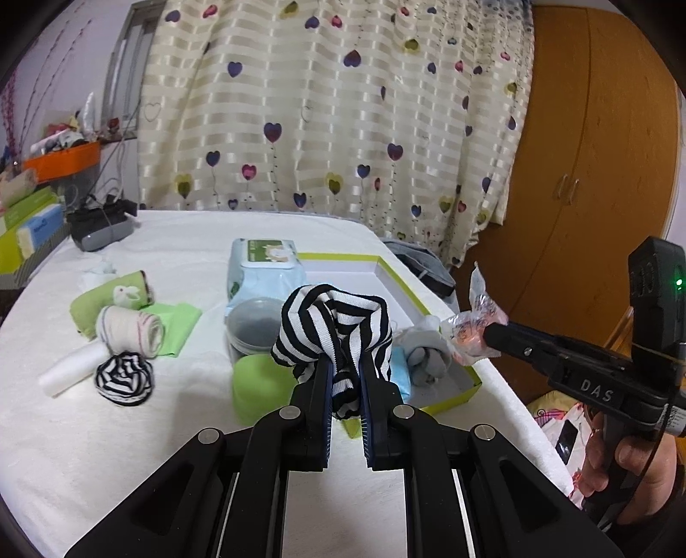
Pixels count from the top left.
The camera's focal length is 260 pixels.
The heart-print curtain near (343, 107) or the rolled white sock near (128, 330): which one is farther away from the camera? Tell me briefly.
The heart-print curtain.
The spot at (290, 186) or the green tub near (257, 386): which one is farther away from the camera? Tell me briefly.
The spot at (290, 186).
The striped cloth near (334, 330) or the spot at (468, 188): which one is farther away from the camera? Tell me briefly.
The spot at (468, 188).
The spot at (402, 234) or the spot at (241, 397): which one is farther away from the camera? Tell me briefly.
The spot at (402, 234).
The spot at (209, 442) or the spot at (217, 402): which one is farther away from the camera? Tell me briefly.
The spot at (217, 402).
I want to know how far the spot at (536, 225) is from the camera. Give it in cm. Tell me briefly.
The depth is 77.6 cm.
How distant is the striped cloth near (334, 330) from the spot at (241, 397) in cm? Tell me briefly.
9.6 cm
